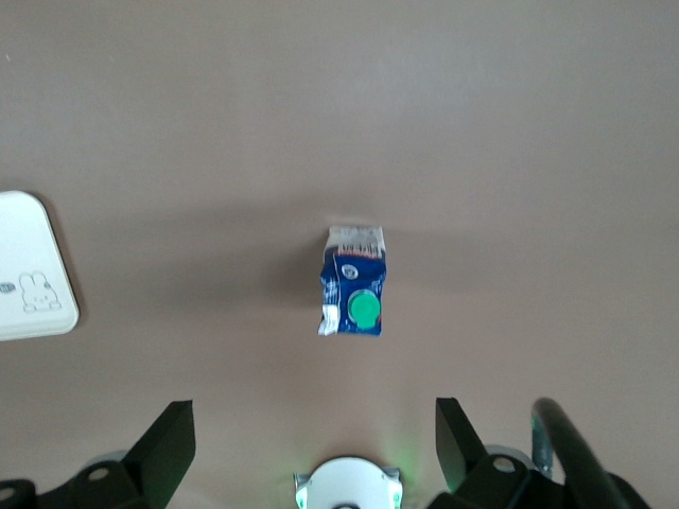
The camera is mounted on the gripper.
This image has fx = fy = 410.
what is distance of the milk at (352, 292) to the camera
I need it in centimeters.
~41.2 cm.

Determine whether the surface at (430, 53) is positioned at a distance of less than 20 cm from the camera.
Nope.

Is the surface at (631, 437) or the surface at (336, 294) the nearer one?
The surface at (336, 294).

